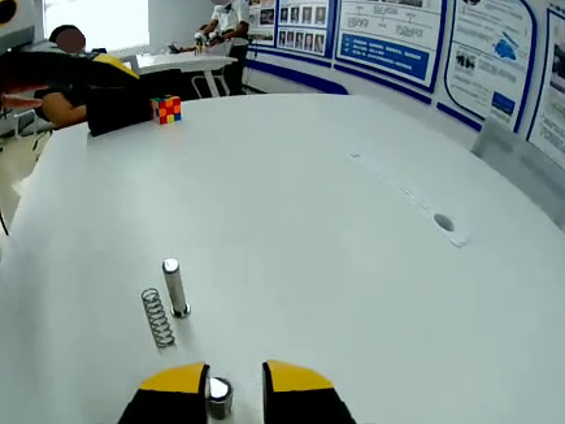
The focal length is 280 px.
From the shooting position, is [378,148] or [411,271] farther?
[378,148]

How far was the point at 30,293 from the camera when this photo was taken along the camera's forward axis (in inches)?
7.01

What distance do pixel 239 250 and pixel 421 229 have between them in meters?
0.251

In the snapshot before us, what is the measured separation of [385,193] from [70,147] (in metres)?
0.622

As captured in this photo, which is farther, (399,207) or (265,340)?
(399,207)

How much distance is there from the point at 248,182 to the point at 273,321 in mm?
217

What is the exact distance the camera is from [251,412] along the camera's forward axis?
14.8 cm

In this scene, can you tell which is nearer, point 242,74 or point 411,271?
point 411,271

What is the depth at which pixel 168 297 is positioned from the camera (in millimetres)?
215

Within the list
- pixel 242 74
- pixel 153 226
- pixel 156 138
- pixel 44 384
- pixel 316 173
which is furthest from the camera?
pixel 242 74

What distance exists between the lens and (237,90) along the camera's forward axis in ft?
7.980

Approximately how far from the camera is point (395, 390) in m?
0.171

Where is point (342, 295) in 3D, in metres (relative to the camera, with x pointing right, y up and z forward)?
(0.057, -0.076, 0.243)

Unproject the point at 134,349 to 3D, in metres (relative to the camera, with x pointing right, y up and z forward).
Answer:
(-0.111, -0.105, 0.168)

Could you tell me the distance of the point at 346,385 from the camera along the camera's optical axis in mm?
173

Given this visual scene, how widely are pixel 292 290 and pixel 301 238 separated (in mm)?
73

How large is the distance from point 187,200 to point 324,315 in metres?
0.215

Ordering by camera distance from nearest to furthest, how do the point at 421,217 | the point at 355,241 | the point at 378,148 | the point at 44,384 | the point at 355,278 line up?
1. the point at 44,384
2. the point at 355,278
3. the point at 355,241
4. the point at 421,217
5. the point at 378,148

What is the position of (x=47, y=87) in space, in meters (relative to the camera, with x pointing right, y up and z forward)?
(-0.213, 0.127, 0.169)

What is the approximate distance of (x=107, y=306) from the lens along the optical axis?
193 millimetres

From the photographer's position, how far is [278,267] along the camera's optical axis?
0.262m

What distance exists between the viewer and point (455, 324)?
22.8 centimetres

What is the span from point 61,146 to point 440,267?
737 millimetres
